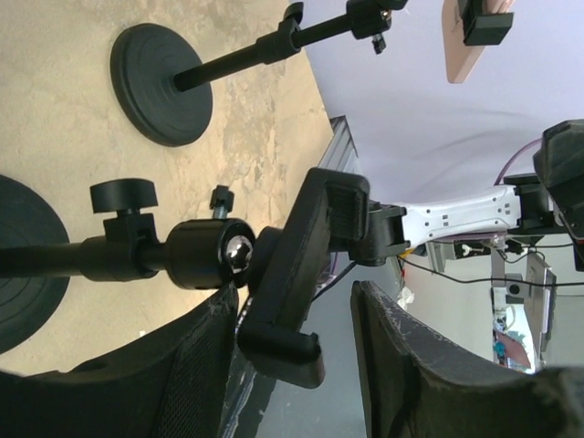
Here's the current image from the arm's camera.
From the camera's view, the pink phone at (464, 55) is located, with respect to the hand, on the right.
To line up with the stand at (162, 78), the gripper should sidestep left.
